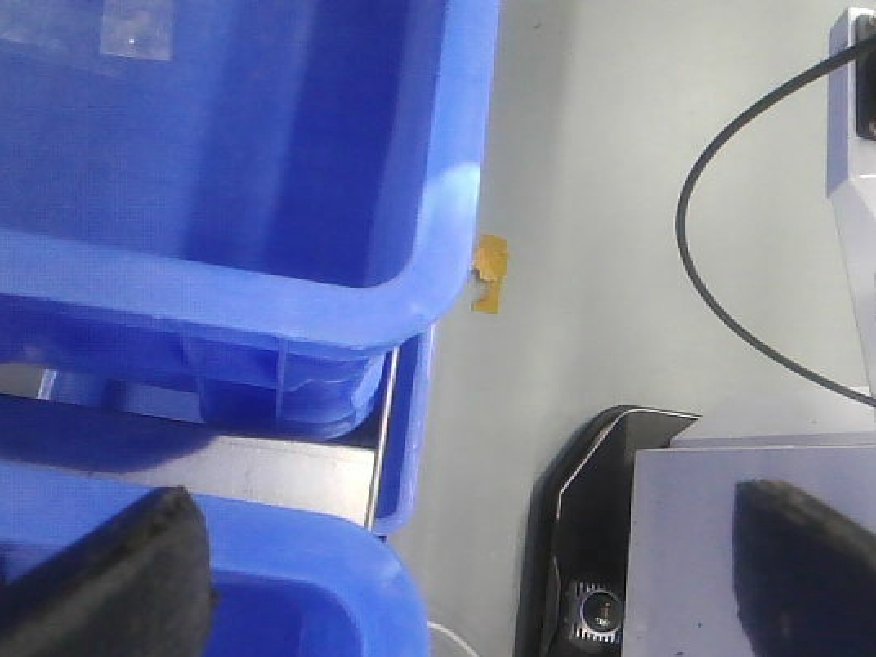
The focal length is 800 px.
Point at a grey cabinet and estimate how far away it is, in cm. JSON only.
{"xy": [715, 621], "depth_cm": 74.6}
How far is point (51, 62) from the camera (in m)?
0.36
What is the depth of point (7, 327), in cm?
20.6
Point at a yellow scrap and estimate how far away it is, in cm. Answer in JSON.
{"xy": [491, 272], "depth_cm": 119.8}
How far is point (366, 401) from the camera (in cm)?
32.2
